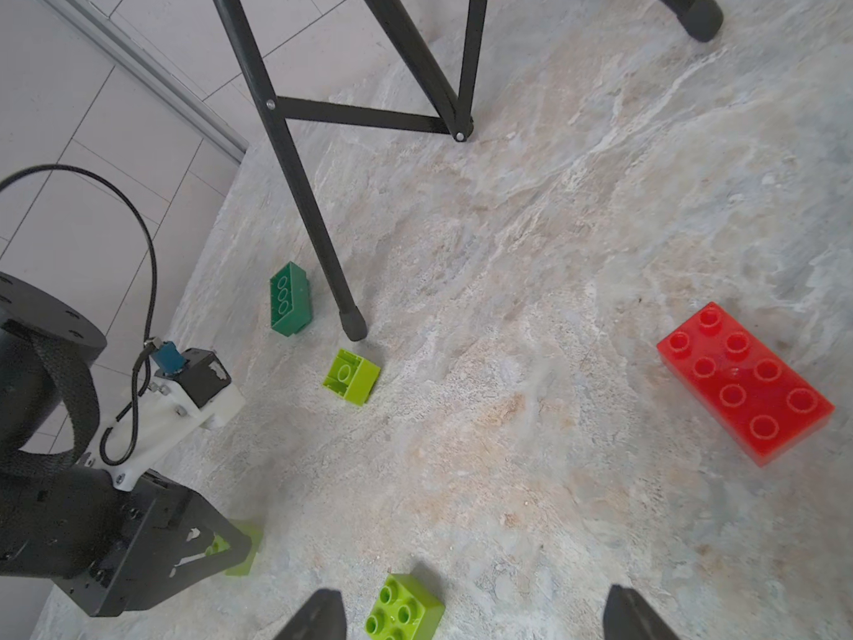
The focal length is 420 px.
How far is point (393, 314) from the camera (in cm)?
34.7
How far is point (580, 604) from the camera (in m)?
0.200
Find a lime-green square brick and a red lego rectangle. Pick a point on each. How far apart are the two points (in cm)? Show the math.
Lime-green square brick: pixel (405, 615), depth ≈ 22.9 cm
Red lego rectangle: pixel (757, 395), depth ≈ 17.4 cm
Difference across the image ≈ 19.4 cm
Depth difference = 22.9 - 17.4 = 5.5 cm
Total distance = √(difference across the image² + depth difference²) = √(19.4² + 5.5²) = 20.2 cm
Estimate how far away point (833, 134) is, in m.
0.212
